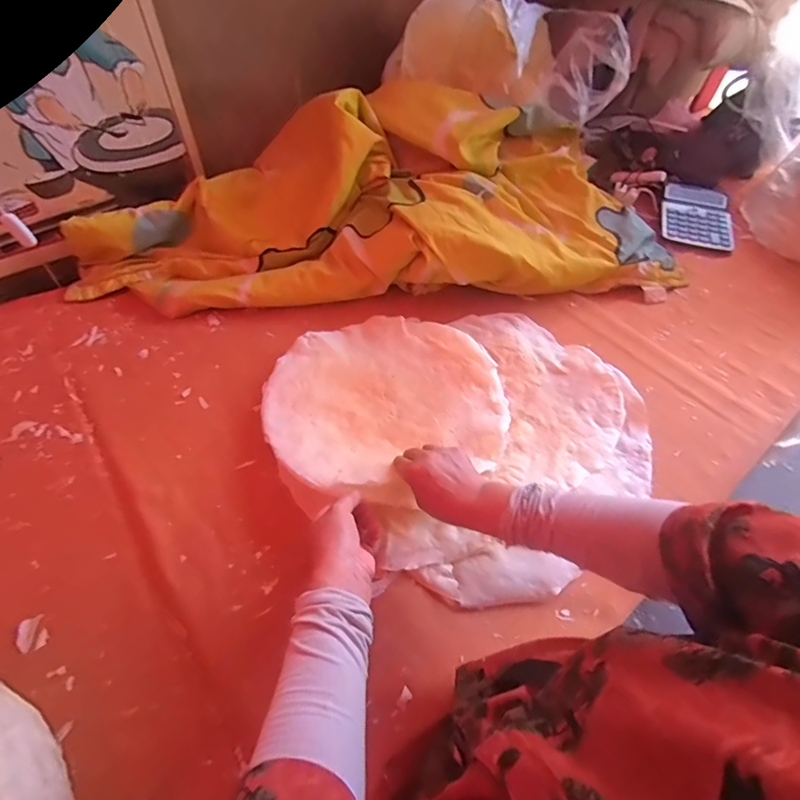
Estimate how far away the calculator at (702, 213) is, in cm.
101.9
